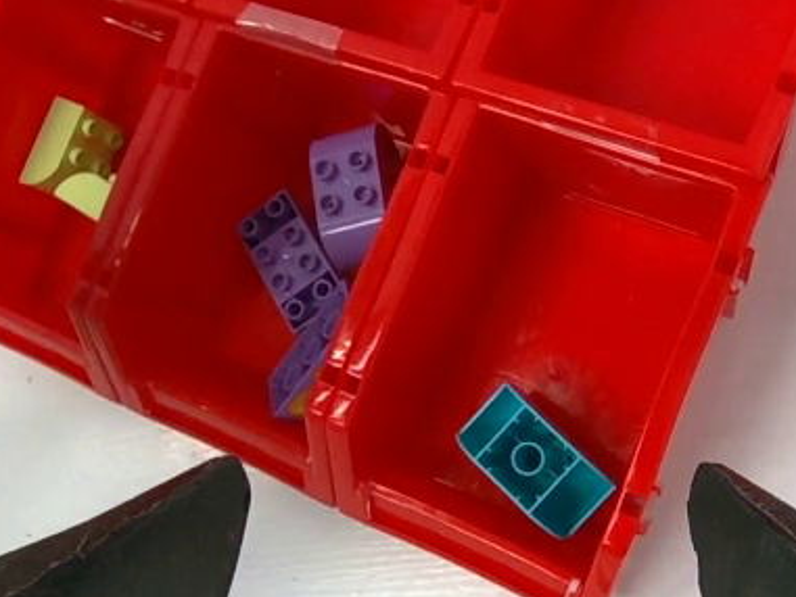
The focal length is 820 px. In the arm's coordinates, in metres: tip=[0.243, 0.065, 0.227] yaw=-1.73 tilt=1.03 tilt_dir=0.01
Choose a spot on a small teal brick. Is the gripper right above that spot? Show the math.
Small teal brick: at (552, 483)
Where the gripper would land: (612, 485)
Offset right in the image ≈ -0.023 m
Offset up in the image ≈ 0.000 m
Image right, in the arm's axes = (cos(yaw), sin(yaw)) = (cos(-1.73), sin(-1.73)) = (-0.159, -0.987)
Image up, in the arm's axes = (-sin(yaw), cos(yaw)) = (0.987, -0.159)
Move = offset right * image right + offset up * image up = -0.023 * (-0.159, -0.987) + 0.000 * (0.987, -0.159) = (0.004, 0.023) m
New position = tip + move = (0.243, 0.065) + (0.004, 0.023) = (0.247, 0.088) m
Distance to move = sqrt(0.004^2 + 0.023^2) = 0.023 m
Lined up (within 0.02 m)? 0.023 >= 0.02, so no
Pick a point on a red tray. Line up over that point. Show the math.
Red tray: at (586, 55)
Where the gripper would land: (612, 485)
Offset right in the image ≈ -0.010 m
Offset up in the image ≈ 0.194 m
Image right, in the arm's axes = (cos(yaw), sin(yaw)) = (cos(-1.73), sin(-1.73)) = (-0.159, -0.987)
Image up, in the arm's axes = (-sin(yaw), cos(yaw)) = (0.987, -0.159)
Move = offset right * image right + offset up * image up = -0.010 * (-0.159, -0.987) + 0.194 * (0.987, -0.159) = (0.193, -0.021) m
New position = tip + move = (0.243, 0.065) + (0.193, -0.021) = (0.436, 0.044) m
Distance to move = sqrt(0.193^2 + (-0.021)^2) = 0.194 m
Lined up before moving (within 0.02 m)? 0.194 >= 0.02, so no
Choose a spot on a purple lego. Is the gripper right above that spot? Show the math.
Purple lego: at (289, 257)
Where the gripper would land: (612, 485)
Offset right in the image ≈ -0.148 m
Offset up in the image ≈ 0.105 m
Image right, in the arm's axes = (cos(yaw), sin(yaw)) = (cos(-1.73), sin(-1.73)) = (-0.159, -0.987)
Image up, in the arm's axes = (-sin(yaw), cos(yaw)) = (0.987, -0.159)
Move = offset right * image right + offset up * image up = -0.148 * (-0.159, -0.987) + 0.105 * (0.987, -0.159) = (0.127, 0.129) m
New position = tip + move = (0.243, 0.065) + (0.127, 0.129) = (0.370, 0.194) m
Distance to move = sqrt(0.127^2 + 0.129^2) = 0.181 m
Lined up (within 0.02 m)? 0.181 >= 0.02, so no
